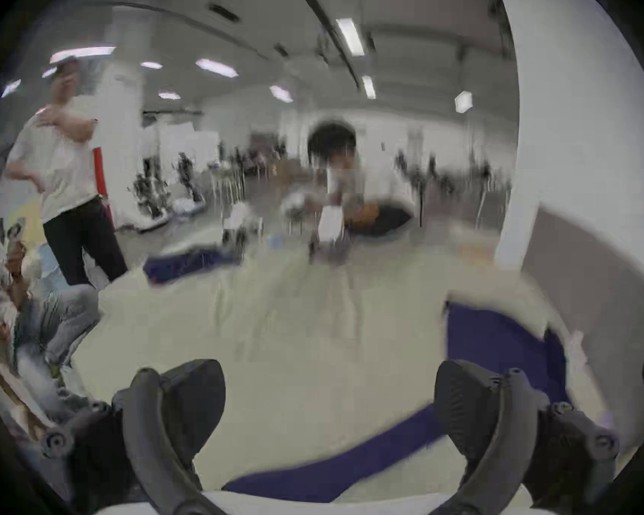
how far away is the point at (388, 399) from the camera in this shot
Roughly is fine.
=> Around 39 centimeters
Give me the direct distance from the point at (388, 399) to the point at (372, 362). Roughly is fine.
=> Around 11 centimeters
Please give distance of the point at (448, 275) from the point at (184, 318). Roughly is fine.
=> Around 112 centimeters
Could you check which is nearer to the camera, the point at (303, 261) or the point at (184, 318)?
=> The point at (184, 318)
